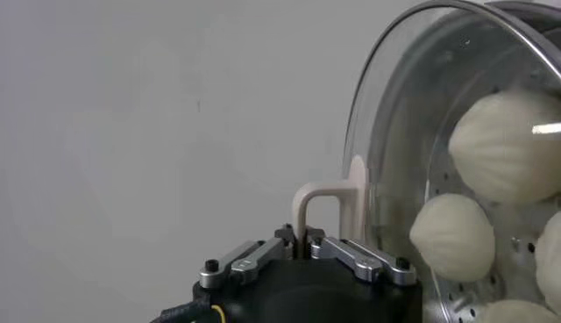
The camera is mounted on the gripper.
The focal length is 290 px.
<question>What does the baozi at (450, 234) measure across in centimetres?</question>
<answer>6.3cm wide.</answer>
